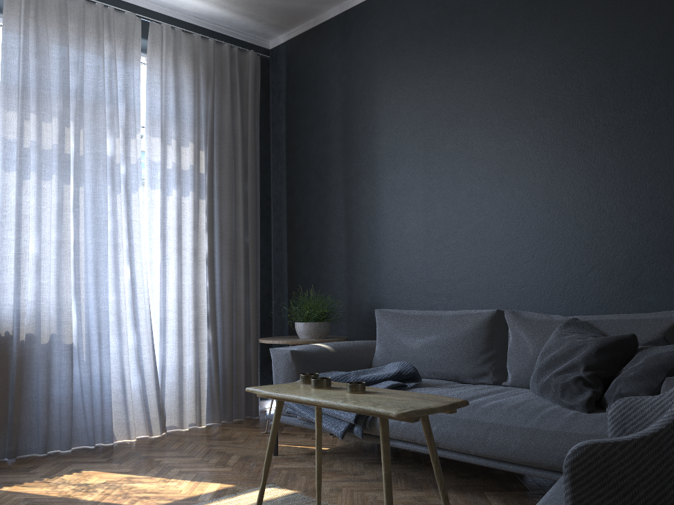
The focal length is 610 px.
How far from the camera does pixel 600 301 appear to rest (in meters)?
3.03

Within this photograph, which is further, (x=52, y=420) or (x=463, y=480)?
(x=52, y=420)

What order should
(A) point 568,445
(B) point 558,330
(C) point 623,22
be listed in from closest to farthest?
1. (A) point 568,445
2. (B) point 558,330
3. (C) point 623,22

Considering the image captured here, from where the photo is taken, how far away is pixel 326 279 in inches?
177

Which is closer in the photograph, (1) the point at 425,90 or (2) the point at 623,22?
(2) the point at 623,22

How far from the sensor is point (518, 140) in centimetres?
340

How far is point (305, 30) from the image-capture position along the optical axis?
4.78m

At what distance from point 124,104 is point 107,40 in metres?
0.41

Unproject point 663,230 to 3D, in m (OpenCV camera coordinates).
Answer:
(1.50, -0.10, 2.84)

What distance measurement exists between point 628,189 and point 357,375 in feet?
5.23

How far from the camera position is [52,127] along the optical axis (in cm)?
369

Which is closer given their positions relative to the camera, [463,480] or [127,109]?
[463,480]

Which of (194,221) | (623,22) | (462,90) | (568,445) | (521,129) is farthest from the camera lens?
(194,221)

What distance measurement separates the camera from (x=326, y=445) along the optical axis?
3.59 meters

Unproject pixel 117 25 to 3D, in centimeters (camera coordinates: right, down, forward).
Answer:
(-144, -148, 403)

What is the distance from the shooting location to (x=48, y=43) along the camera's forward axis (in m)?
3.69

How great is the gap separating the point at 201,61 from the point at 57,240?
165cm

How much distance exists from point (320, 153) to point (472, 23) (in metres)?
1.47

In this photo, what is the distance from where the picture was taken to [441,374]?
127 inches

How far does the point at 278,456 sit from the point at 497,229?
1758mm

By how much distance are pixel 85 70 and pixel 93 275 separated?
129 cm

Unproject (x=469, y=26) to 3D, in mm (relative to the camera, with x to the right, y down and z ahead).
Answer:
(787, -1342, 3670)

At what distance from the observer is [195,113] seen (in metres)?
4.37
